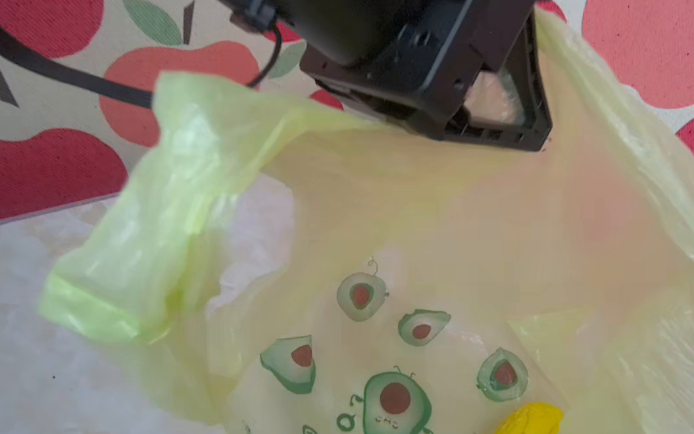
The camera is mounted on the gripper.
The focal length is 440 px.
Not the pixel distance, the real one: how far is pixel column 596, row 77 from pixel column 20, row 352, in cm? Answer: 42.6 cm
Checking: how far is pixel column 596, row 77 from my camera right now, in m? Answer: 0.162 m
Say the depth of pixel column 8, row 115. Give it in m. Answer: 0.470 m
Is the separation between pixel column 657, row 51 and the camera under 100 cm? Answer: yes
